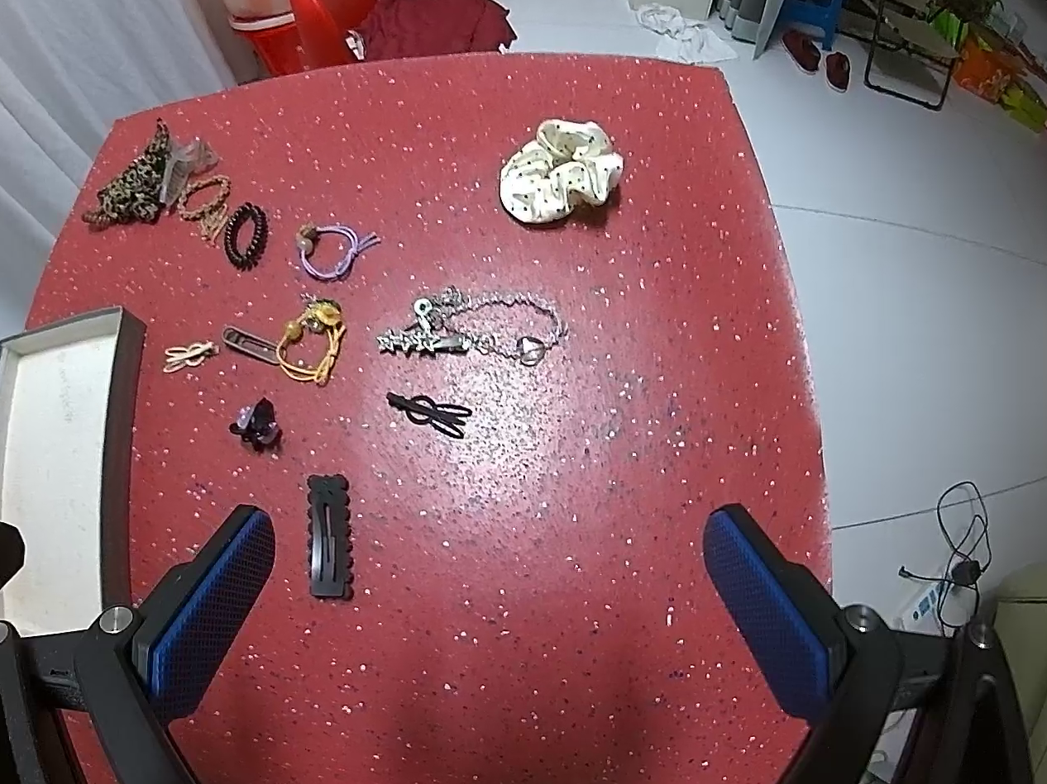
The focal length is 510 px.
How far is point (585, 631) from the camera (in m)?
0.28
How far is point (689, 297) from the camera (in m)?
0.35
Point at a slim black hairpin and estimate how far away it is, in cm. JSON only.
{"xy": [428, 411], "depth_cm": 32.5}
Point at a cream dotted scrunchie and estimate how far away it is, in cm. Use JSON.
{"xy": [561, 171], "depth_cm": 35.1}
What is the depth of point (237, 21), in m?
0.93
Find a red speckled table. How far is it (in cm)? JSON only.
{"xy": [581, 626], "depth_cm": 27.6}
